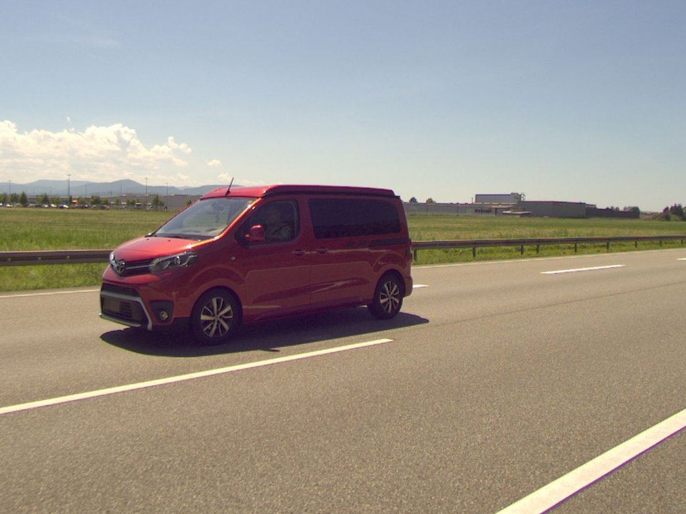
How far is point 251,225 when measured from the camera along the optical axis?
7975mm

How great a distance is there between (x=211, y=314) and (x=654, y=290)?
10.7 m

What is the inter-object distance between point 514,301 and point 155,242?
6.66 metres

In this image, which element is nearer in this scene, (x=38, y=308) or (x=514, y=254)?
(x=38, y=308)

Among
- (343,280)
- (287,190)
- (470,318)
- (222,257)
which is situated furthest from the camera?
(470,318)

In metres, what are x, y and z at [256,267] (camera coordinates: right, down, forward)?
(-1.09, 0.13, 7.87)

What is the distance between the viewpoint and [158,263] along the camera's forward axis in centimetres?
772

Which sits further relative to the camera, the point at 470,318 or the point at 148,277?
the point at 470,318

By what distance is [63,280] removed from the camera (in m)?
14.0

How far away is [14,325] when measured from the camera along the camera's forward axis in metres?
8.29

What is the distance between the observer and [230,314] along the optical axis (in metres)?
7.55

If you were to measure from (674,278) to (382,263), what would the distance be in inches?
428

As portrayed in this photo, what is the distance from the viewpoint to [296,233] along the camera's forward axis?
28.2 ft

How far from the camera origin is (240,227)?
26.4 ft

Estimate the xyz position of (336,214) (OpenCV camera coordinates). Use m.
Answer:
(-0.11, -0.59, 9.01)

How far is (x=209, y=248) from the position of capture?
754cm

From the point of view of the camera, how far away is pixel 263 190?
8.71 meters

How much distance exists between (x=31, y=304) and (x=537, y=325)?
8.23 m

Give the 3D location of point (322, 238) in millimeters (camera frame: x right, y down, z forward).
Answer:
(-302, -240, 8683)

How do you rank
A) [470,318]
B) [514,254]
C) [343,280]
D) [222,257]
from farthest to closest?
[514,254], [470,318], [343,280], [222,257]

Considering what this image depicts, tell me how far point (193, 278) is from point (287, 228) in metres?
1.41

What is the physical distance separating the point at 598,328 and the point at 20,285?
11189 millimetres

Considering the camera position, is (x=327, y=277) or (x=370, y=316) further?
(x=370, y=316)
